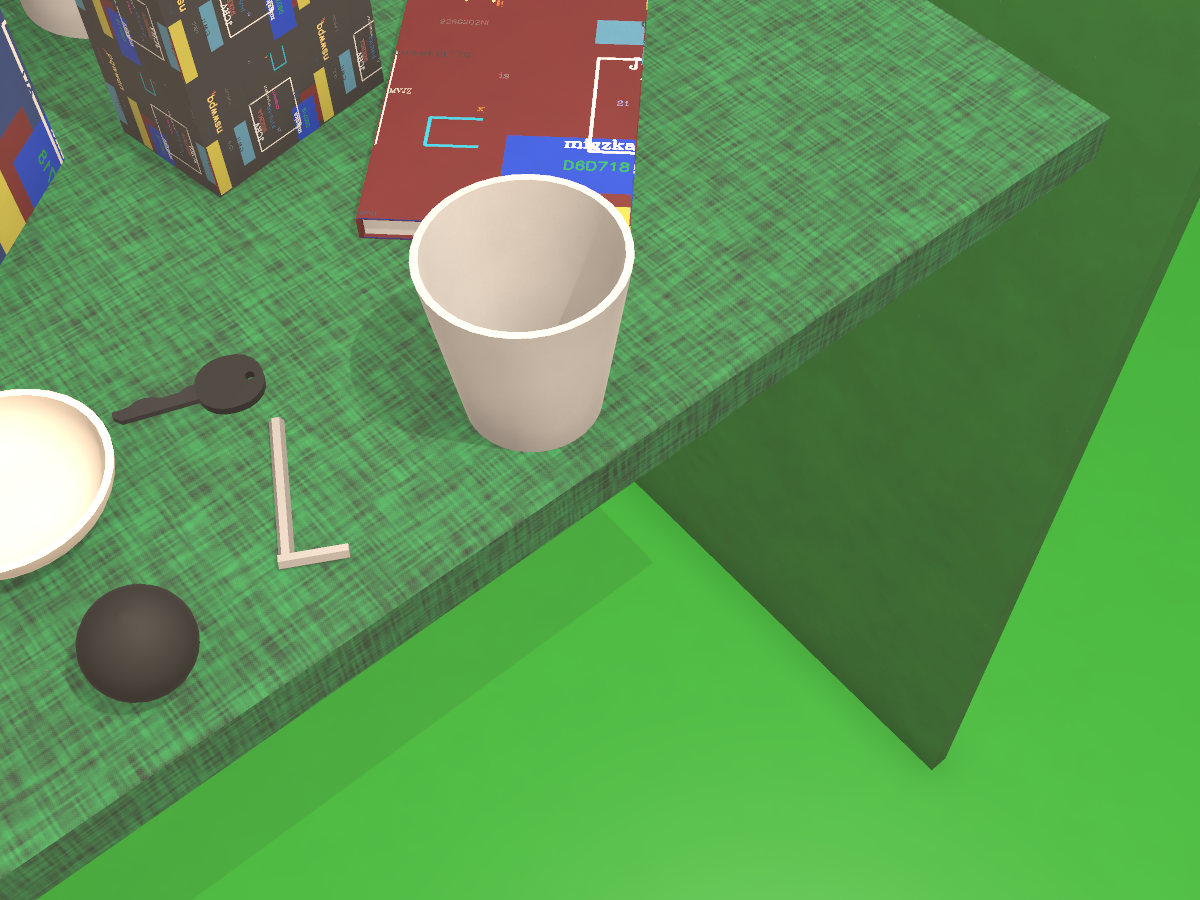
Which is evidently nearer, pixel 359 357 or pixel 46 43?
pixel 359 357

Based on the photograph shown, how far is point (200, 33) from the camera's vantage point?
0.568m

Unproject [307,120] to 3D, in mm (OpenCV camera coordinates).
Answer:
(-134, -150, 645)

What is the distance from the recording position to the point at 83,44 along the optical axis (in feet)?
2.271

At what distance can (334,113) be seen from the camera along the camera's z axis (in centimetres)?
65.7

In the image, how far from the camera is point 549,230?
53.1 cm

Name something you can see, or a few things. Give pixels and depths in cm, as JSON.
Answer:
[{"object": "cup", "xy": [525, 284], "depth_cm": 55.1}, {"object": "ball", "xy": [137, 643], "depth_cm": 45.7}]

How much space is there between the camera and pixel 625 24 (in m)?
0.676

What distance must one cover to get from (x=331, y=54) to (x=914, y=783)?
101.1 cm

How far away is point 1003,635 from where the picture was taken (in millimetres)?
1489

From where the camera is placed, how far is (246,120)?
614mm

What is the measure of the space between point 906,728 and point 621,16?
0.913m

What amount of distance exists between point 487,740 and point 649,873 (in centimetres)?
21.1

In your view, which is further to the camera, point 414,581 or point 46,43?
point 46,43

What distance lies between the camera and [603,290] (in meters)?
0.530

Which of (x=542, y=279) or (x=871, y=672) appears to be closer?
(x=542, y=279)

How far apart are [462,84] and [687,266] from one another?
0.476ft

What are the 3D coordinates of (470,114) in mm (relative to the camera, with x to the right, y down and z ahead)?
(-59, -152, 640)
